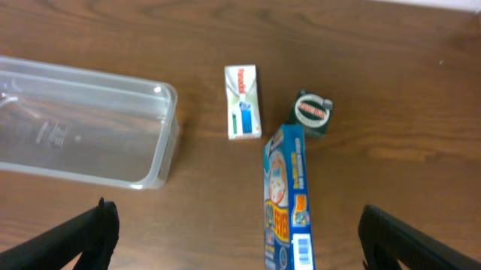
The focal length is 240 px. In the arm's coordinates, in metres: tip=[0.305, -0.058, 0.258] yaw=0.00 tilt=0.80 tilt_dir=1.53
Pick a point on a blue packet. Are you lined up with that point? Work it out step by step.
Blue packet: at (289, 252)
Where the gripper would land if lowered straight down: (229, 226)
Gap right in the image ~ 0.061 m
Gap up in the image ~ -0.025 m
Image right, in the arm's axes = (cos(yaw), sin(yaw)) = (cos(0.00), sin(0.00)) = (1.000, 0.000)
Image up, in the arm's axes = (-sin(yaw), cos(yaw)) = (0.000, 1.000)
Move = gap right * image right + gap up * image up = 0.061 * (1.000, 0.000) + (-0.025) * (0.000, 1.000) = (0.061, -0.025) m
Target = tip + move = (0.305, -0.058) + (0.061, -0.025) = (0.366, -0.083) m
Length of the move = sqrt(0.061**2 + (-0.025)**2) = 0.066 m
Lined up (within 0.02 m)? 0.066 >= 0.02, so no
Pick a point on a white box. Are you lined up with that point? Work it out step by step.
White box: at (244, 127)
Where the gripper would land if lowered straight down: (229, 226)
Gap right in the image ~ 0.019 m
Gap up in the image ~ 0.139 m
Image right, in the arm's axes = (cos(yaw), sin(yaw)) = (cos(0.00), sin(0.00)) = (1.000, 0.000)
Image up, in the arm's axes = (-sin(yaw), cos(yaw)) = (0.000, 1.000)
Move = gap right * image right + gap up * image up = 0.019 * (1.000, 0.000) + 0.139 * (0.000, 1.000) = (0.019, 0.139) m
Target = tip + move = (0.305, -0.058) + (0.019, 0.139) = (0.324, 0.081) m
Length of the move = sqrt(0.019**2 + 0.139**2) = 0.140 m
Lined up (within 0.02 m)? 0.140 >= 0.02, so no
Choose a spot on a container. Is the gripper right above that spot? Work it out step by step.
Container: at (89, 127)
Where the gripper would land if lowered straight down: (229, 226)
Gap right in the image ~ -0.226 m
Gap up in the image ~ 0.144 m
Image right, in the arm's axes = (cos(yaw), sin(yaw)) = (cos(0.00), sin(0.00)) = (1.000, 0.000)
Image up, in the arm's axes = (-sin(yaw), cos(yaw)) = (0.000, 1.000)
Move = gap right * image right + gap up * image up = -0.226 * (1.000, 0.000) + 0.144 * (0.000, 1.000) = (-0.226, 0.144) m
Target = tip + move = (0.305, -0.058) + (-0.226, 0.144) = (0.079, 0.086) m
Length of the move = sqrt((-0.226)**2 + 0.144**2) = 0.268 m
Lined up (within 0.02 m)? 0.268 >= 0.02, so no
